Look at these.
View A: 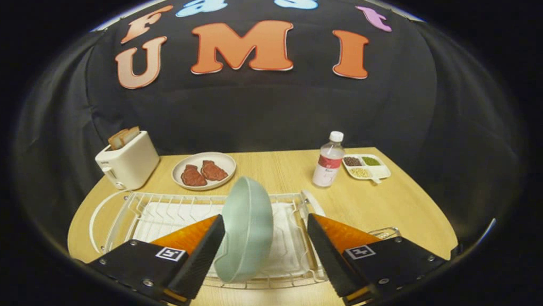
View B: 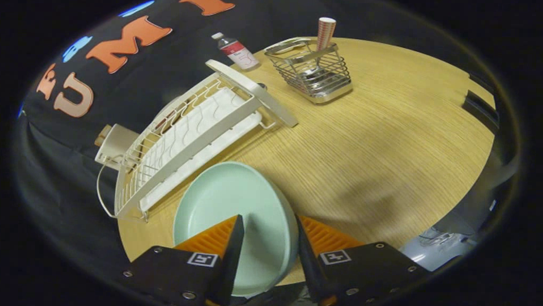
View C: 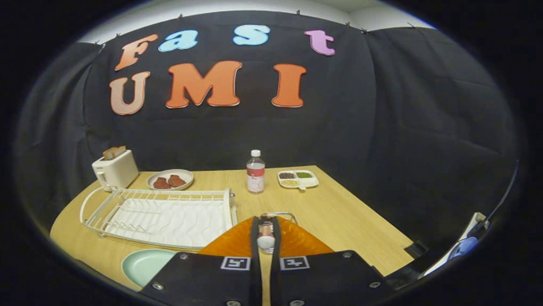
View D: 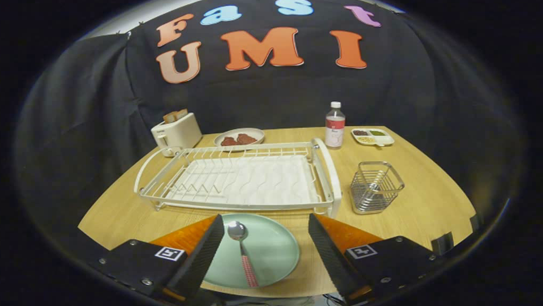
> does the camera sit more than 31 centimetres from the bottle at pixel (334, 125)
Yes.
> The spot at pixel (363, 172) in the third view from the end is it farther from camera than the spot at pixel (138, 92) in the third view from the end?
No.
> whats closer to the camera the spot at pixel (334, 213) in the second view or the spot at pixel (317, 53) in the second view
spot at pixel (334, 213) in the second view
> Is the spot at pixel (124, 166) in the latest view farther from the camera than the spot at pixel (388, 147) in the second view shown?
Yes.
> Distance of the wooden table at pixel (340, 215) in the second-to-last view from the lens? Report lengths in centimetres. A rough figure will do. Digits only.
50
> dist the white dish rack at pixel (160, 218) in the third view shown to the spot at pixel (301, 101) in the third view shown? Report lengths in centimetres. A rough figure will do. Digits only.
76
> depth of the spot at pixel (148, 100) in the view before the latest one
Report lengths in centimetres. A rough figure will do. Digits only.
58
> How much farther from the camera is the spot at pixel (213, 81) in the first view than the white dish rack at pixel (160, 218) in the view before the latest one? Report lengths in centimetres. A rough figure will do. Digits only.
10
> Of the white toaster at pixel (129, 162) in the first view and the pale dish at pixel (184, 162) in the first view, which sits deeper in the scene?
pale dish
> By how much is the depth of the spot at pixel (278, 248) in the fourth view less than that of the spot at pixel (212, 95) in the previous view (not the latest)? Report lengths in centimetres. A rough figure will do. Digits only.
43
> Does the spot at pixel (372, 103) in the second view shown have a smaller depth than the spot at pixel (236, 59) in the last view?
Yes.
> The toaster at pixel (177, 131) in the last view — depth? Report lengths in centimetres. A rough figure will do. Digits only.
56
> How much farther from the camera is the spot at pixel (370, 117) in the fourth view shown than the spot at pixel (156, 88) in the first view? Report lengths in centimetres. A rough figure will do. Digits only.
27
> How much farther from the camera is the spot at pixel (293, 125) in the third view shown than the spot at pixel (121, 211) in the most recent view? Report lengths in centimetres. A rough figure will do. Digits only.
50
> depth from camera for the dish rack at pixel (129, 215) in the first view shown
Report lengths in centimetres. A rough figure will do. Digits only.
29
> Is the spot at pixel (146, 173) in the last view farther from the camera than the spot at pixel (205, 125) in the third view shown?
No.
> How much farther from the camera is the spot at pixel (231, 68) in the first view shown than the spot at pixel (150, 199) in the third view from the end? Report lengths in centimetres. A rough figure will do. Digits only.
18
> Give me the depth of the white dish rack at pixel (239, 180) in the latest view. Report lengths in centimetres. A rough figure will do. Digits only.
43
